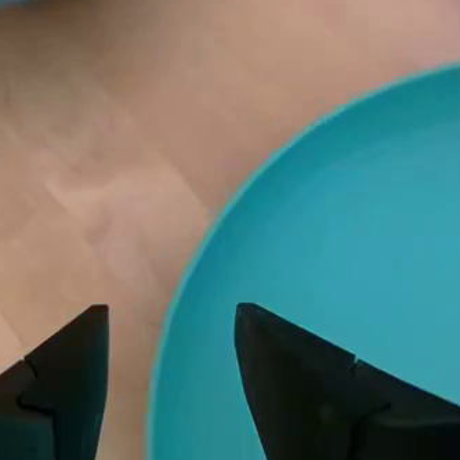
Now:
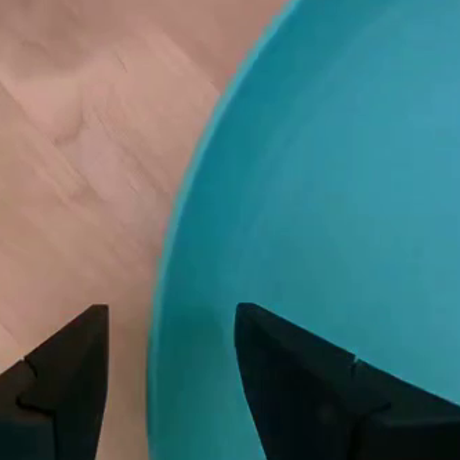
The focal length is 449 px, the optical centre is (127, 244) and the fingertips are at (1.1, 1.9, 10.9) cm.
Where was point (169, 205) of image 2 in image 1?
[170, 291]
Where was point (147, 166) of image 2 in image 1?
[154, 264]
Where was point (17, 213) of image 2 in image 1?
[56, 288]
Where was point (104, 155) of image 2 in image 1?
[123, 253]
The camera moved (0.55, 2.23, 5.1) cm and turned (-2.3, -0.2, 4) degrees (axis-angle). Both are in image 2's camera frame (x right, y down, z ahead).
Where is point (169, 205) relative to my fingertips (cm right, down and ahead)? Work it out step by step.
In image 1: (170, 291)
Lens distortion: small
Corrected for the turn = (170, 291) rotated by (2.3, 0.2, -4) degrees = (174, 270)
Shift in y = 270 - 205 = 65 px
Pixels from centre = 270 - 244 = 26 px
Depth = (focal length * move down - pixels from centre * move ahead) / shift = (449 * 2.23 - 26 * 5.1) / 65 = (1001.27 - 132.6) / 65 = 868.67 / 65 = 13.4 cm
Right of the camera = (x - centre x) * depth / focal length = (169 - 127) * 13.4 / 449 = 1.3 cm
Down from the camera = (y - centre y) * depth / focal length = (205 - 244) * 13.4 / 449 = -1.2 cm
From the fingertips = (right, down, depth) - fingertips = (1.3, -1.2, 13.4) - (1.1, 1.9, 10.9) = (0.2, -3.1, 2.5) cm
Is that point where the fingertips would close? no
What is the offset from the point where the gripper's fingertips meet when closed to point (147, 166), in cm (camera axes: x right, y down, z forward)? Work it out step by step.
In image 1: (154, 264)
Lens distortion: small
Corrected for the turn = (154, 264) rotated by (2.3, 0.2, -4) degrees = (156, 244)
Shift in y = 244 - 166 = 78 px
Pixels from centre = 244 - 244 = 0 px
Depth = (focal length * move down - pixels from centre * move ahead) / shift = (449 * 2.23 - 0 * 5.1) / 78 = (1001.27 - 0) / 78 = 1001.27 / 78 = 12.8 cm
Right of the camera = (x - centre x) * depth / focal length = (147 - 127) * 12.8 / 449 = 0.6 cm
Down from the camera = (y - centre y) * depth / focal length = (166 - 244) * 12.8 / 449 = -2.2 cm
From the fingertips = (right, down, depth) - fingertips = (0.6, -2.2, 12.8) - (1.1, 1.9, 10.9) = (-0.5, -4.1, 1.9) cm
Is that point where the fingertips would close? no
